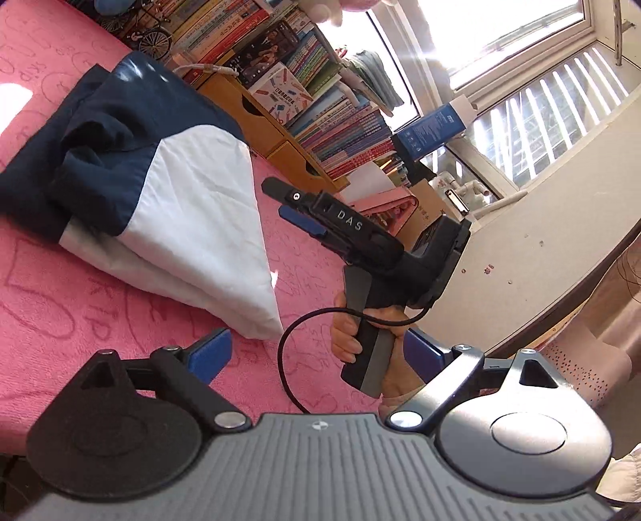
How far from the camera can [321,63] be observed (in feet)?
1.990

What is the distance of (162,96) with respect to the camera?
0.234m

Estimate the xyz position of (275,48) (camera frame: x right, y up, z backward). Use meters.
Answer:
(-0.095, 0.454, -0.522)

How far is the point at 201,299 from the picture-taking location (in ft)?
0.678

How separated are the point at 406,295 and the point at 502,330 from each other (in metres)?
0.567

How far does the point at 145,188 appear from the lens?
0.162 m

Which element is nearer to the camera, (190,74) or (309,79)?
(190,74)

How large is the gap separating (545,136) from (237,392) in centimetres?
117.1

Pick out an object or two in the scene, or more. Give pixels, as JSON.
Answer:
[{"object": "pink rabbit-print bench cover", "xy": [60, 320]}]

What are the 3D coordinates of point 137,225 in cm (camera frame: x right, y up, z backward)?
(-10.1, 1.9, -14.5)

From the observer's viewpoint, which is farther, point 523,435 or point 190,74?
point 190,74

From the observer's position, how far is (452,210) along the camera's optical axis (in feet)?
2.692

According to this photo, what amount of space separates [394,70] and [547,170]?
585 millimetres

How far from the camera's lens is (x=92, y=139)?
0.452 ft

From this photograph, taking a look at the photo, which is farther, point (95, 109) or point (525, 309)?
point (525, 309)

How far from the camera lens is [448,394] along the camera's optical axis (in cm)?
6.9

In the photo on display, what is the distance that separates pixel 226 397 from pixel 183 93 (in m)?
0.307

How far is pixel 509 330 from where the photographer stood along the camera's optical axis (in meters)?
0.634
